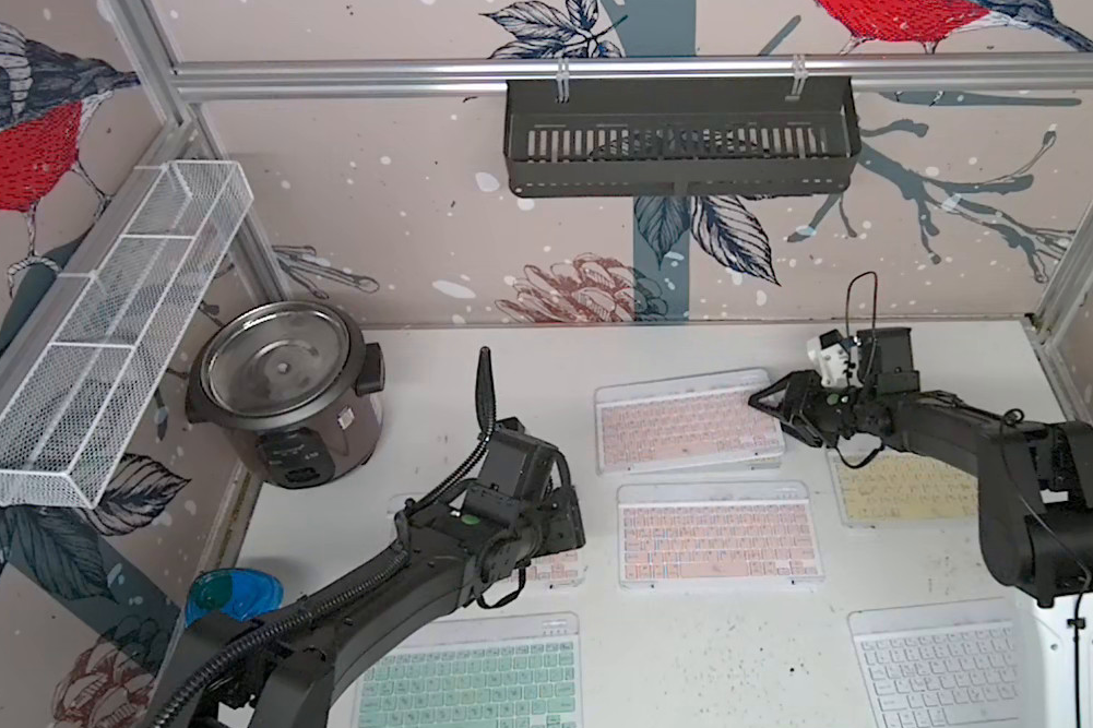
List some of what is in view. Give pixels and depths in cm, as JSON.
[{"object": "white keyboard", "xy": [933, 670], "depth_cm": 88.3}, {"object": "green keyboard", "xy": [476, 684], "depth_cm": 87.9}, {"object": "steel rice cooker pot", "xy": [300, 402], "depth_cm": 91.7}, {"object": "white wire mesh shelf", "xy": [54, 441], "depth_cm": 70.9}, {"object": "blue lidded container", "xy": [241, 592], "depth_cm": 84.8}]
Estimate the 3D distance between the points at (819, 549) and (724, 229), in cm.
47.9
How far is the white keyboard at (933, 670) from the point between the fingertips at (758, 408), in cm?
38.3
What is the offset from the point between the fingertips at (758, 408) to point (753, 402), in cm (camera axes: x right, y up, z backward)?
-1.0, 0.9, 2.8
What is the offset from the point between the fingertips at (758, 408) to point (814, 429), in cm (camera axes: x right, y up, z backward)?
5.6, -2.4, 8.3
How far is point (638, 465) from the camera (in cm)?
105.5
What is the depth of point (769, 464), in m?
1.063
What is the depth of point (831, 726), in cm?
84.9
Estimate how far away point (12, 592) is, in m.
0.731
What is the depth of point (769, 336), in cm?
125.8
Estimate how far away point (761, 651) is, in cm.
90.5
